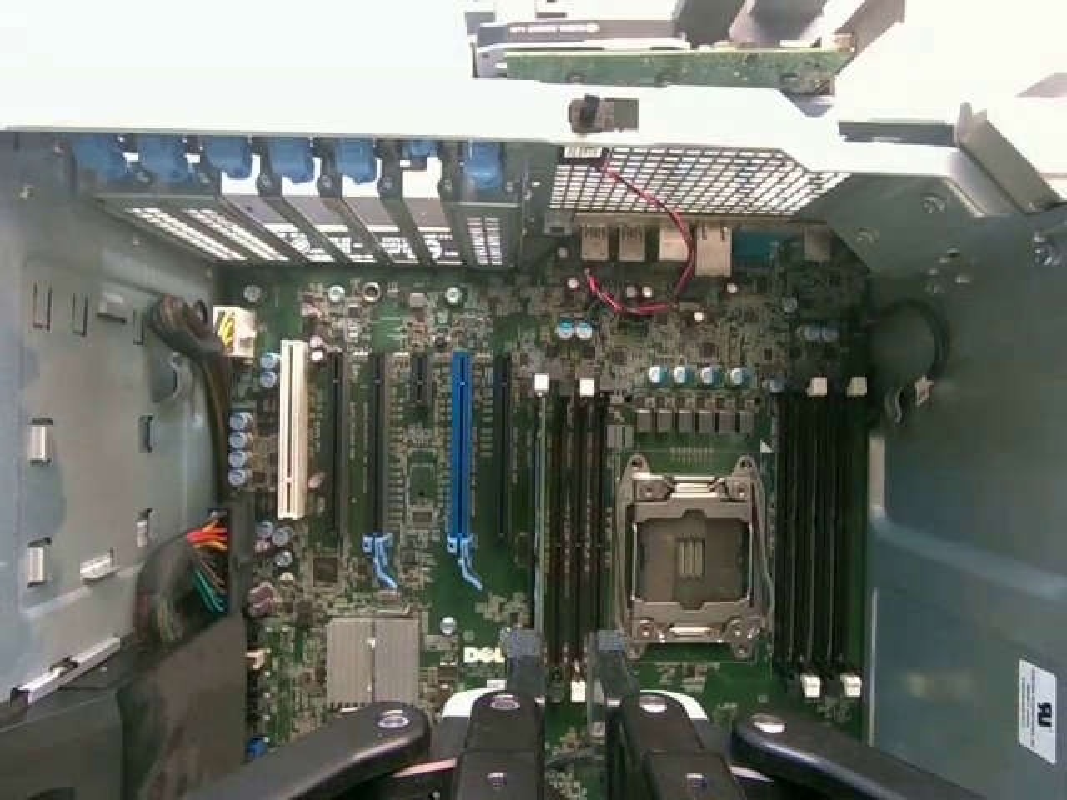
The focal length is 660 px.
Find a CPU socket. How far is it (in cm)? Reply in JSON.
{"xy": [694, 587], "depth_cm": 33.4}
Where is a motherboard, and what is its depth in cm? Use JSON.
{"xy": [479, 457], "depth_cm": 33.3}
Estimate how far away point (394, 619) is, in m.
0.330
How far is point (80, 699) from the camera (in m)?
0.206
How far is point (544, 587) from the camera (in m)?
0.331
